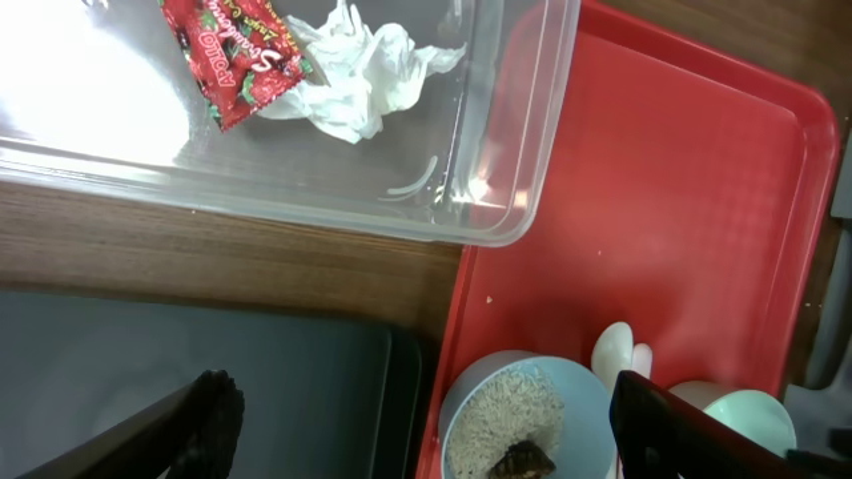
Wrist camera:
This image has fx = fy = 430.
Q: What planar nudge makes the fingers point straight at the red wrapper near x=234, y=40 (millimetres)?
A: 95 left; 68 up
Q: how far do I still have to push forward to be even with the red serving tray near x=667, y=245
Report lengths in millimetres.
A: 224
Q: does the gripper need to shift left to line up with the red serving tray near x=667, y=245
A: no
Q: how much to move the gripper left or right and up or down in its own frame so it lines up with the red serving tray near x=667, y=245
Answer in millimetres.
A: 185 right; 76 down
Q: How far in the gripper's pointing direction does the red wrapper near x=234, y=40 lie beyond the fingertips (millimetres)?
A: 165
